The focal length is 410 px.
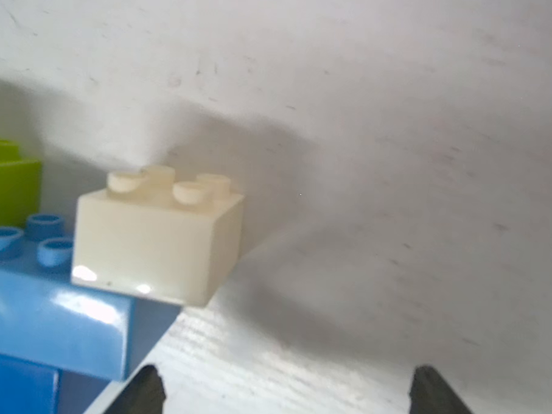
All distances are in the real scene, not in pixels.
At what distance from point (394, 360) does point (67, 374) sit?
88 millimetres

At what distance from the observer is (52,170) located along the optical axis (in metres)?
0.12

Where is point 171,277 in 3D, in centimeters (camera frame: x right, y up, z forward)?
(-2.3, -1.4, 9.1)

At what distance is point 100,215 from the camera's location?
91mm

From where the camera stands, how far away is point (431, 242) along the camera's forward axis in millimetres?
117

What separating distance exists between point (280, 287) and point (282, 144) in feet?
0.13

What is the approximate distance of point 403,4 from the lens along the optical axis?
0.10m

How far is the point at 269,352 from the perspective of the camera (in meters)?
0.13

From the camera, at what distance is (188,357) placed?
0.432ft

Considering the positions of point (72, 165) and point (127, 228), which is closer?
point (127, 228)

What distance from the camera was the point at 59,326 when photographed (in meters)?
0.10

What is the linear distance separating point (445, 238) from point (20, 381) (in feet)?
0.37

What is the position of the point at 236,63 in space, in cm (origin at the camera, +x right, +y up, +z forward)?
(-1.1, 3.7, 11.0)

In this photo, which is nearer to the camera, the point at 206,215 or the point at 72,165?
the point at 206,215

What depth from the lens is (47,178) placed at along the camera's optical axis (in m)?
0.12

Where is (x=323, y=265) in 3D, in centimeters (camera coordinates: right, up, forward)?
(1.4, -1.5, 12.1)

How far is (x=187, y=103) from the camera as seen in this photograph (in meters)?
0.11

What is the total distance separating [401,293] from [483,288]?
0.88 inches

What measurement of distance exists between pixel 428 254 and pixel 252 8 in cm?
8.0

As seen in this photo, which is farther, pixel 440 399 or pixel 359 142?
pixel 359 142

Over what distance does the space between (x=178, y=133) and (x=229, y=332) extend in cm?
5.8
